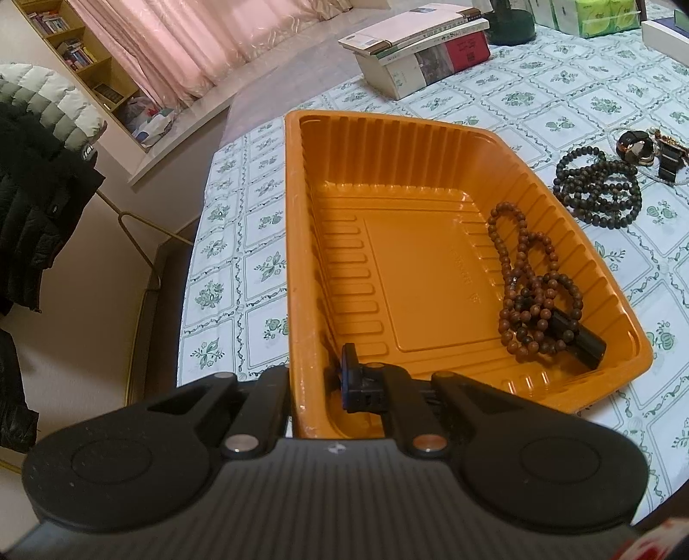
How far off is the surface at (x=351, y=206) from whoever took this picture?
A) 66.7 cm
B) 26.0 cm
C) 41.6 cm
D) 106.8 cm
B

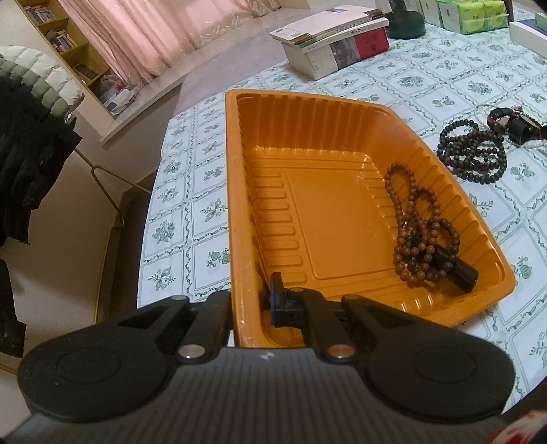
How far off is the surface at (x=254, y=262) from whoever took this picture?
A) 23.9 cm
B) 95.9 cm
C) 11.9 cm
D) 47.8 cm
C

